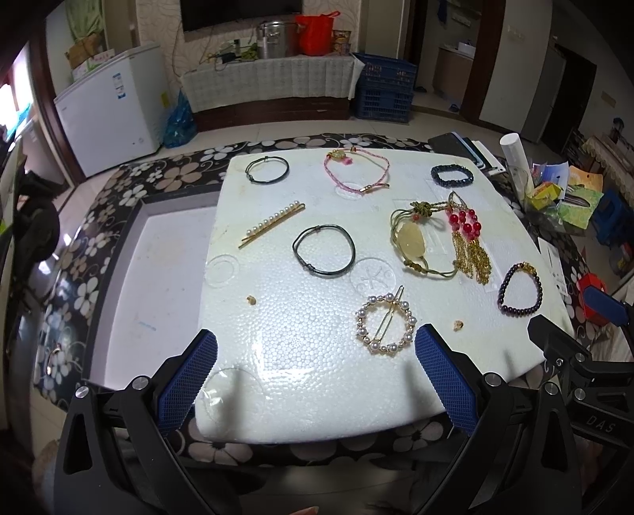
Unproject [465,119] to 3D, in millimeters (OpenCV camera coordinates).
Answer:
(1594, -1541, 1932)

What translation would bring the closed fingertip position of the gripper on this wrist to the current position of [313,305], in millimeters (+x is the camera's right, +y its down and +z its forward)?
(-2, -6, 27)

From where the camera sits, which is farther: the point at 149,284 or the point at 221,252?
the point at 149,284

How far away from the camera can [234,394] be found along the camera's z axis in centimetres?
12.4

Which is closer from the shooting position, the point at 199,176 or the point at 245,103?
the point at 199,176

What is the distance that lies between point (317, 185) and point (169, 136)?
172.7cm

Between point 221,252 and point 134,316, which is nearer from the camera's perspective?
point 221,252

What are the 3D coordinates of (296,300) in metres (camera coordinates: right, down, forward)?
(-0.013, 0.025, 0.160)

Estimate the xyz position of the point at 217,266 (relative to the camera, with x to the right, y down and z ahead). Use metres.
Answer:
(-0.075, 0.003, 0.175)

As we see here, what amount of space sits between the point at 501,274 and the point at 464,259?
42mm

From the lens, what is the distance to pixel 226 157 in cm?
44.0

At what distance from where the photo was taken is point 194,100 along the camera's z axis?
49.09 inches

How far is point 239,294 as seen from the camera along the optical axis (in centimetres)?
16.1

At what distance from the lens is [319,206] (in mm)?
212

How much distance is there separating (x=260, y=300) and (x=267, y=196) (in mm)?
106

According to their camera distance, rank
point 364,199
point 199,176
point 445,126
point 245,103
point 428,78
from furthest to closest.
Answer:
point 428,78, point 445,126, point 245,103, point 199,176, point 364,199

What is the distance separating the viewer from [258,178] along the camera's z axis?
0.780 ft

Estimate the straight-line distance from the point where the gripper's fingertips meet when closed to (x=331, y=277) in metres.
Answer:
0.048

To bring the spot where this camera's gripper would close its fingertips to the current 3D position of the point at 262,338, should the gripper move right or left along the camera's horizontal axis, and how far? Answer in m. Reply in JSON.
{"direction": "left", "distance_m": 0.034}

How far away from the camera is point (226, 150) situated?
0.458 meters

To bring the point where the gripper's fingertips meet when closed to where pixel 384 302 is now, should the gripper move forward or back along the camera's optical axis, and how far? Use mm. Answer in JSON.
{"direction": "forward", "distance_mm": 29}

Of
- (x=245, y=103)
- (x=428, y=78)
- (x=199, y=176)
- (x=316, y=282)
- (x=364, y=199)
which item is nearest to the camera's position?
(x=316, y=282)

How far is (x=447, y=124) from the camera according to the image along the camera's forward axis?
1.733 metres

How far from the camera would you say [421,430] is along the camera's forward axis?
0.181 meters

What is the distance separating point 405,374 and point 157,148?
189.8cm

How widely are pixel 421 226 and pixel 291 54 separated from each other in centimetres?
163.9
